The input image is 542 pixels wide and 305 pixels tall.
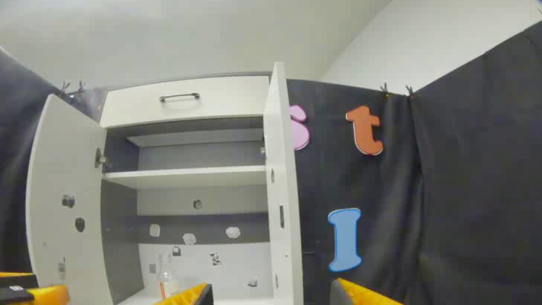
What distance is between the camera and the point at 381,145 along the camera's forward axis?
1.114m

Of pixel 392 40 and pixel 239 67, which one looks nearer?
pixel 392 40

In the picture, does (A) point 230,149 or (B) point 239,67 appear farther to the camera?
(B) point 239,67

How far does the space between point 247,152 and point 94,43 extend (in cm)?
221.9

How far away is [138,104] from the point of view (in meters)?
0.615

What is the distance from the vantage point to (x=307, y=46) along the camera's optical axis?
7.694ft

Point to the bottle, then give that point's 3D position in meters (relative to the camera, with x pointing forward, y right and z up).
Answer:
[165, 275], at (0.702, -0.394, -0.500)

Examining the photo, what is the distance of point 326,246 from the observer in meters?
0.916

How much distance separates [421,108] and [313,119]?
0.680 m

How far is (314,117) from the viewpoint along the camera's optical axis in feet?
3.599

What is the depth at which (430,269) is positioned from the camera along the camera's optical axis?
0.856 metres

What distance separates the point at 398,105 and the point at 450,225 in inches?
31.56

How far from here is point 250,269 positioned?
0.766 m

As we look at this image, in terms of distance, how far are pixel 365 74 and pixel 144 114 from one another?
1.876 metres

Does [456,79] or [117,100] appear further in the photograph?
[456,79]

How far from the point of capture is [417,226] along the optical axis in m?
0.990

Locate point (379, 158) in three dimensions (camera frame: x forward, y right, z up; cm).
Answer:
(109.4, 53.6, -1.7)

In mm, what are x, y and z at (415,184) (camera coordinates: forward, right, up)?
(1072, 755, -161)
